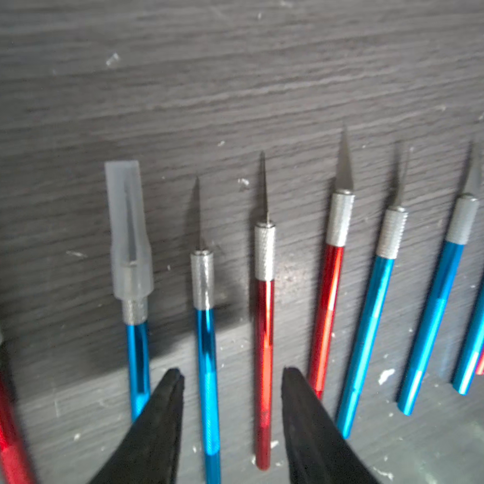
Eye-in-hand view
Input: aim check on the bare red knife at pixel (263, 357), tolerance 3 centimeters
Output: yes
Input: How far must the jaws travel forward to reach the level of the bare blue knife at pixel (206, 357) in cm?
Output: 1.0 centimeters
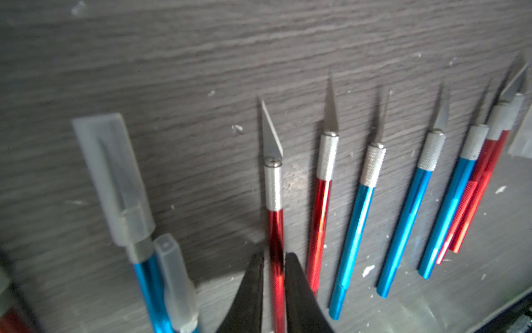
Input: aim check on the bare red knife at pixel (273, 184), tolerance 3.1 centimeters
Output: no
